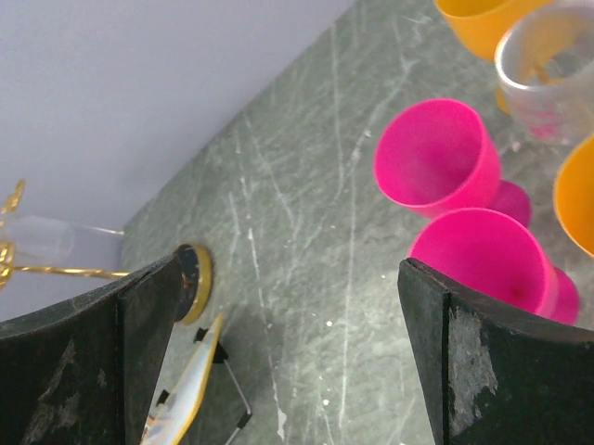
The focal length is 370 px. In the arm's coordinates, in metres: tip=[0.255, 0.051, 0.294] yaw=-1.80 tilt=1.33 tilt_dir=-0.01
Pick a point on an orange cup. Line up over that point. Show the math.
Orange cup: at (574, 184)
Where the gripper would land: (500, 317)
Error right in the image ≈ 0.090 m
Error up in the image ≈ 0.054 m
Image right, in the arm's axes = (cos(yaw), sin(yaw)) = (cos(-1.80), sin(-1.80)) = (-0.227, -0.974)
Image up, in the arm's axes = (-sin(yaw), cos(yaw)) = (0.974, -0.227)
Move = error right * image right + error up * image up = 0.090 * (-0.227, -0.974) + 0.054 * (0.974, -0.227) = (0.032, -0.100) m
Goal = tip + move = (0.255, 0.051) + (0.032, -0.100) = (0.287, -0.049) m
Distance to move = sqrt(0.032^2 + (-0.100)^2) = 0.105 m
Lined up already (within 0.02 m)? 0.105 >= 0.02, so no
